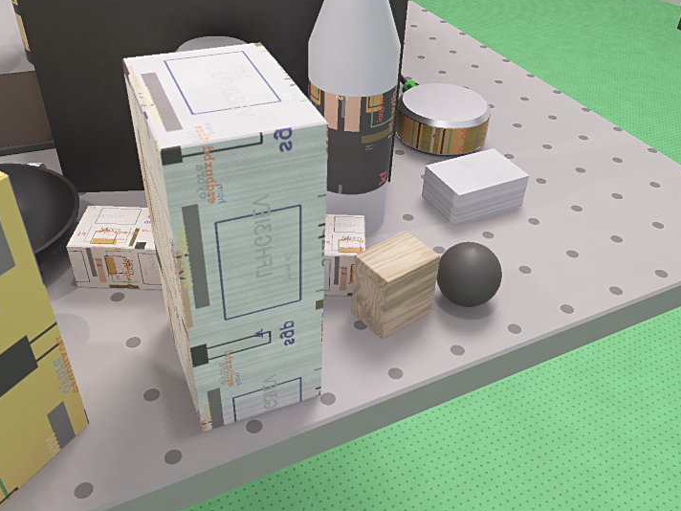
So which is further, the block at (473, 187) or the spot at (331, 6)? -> the block at (473, 187)
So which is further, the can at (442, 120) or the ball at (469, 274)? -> the can
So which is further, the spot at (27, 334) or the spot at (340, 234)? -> the spot at (340, 234)
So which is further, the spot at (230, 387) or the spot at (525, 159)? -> the spot at (525, 159)
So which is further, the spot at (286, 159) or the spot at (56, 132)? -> the spot at (56, 132)
